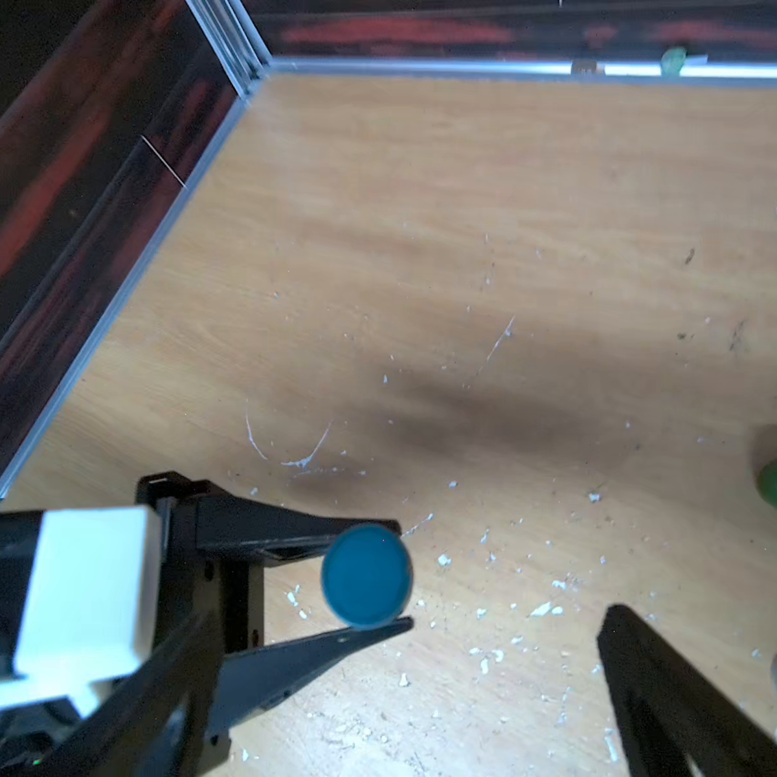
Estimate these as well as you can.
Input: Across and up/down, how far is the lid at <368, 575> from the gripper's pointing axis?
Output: 0.012 m to the left, then 0.036 m down.
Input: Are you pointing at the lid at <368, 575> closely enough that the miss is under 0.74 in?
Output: No.
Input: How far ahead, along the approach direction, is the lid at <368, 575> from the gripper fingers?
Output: Around 0.046 m.
